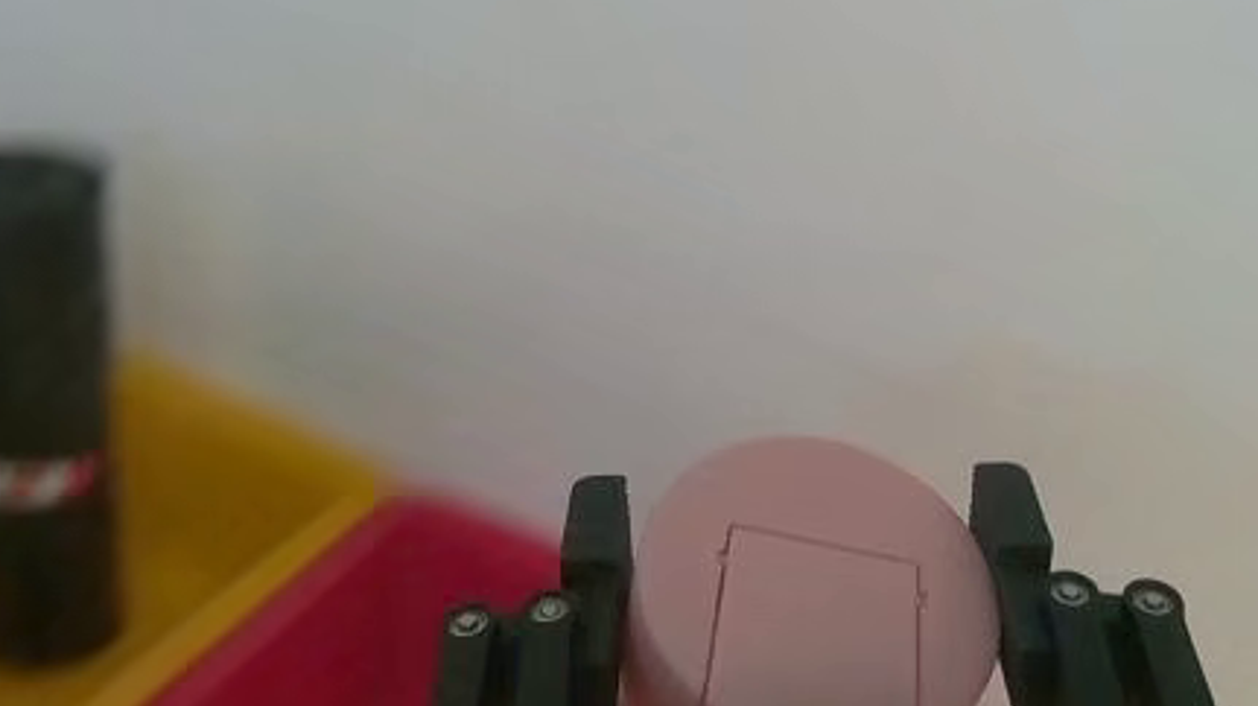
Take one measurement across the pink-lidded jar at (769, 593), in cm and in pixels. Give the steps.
Actual span ≈ 4.4 cm
Endpoints: (637, 593), (993, 593)
Apparent span = 993 − 637 = 356 px
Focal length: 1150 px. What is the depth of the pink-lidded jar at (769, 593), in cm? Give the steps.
Depth = focal length × actual span / apparent span = 1150 × 4.4 / 356 = 14.2 cm
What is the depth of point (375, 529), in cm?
34.4
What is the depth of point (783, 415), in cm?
31.2
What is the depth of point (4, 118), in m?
0.399
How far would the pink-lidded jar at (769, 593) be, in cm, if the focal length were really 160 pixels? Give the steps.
Depth = focal length × actual span / apparent span = 160 × 4.4 / 356 = 2.0 cm
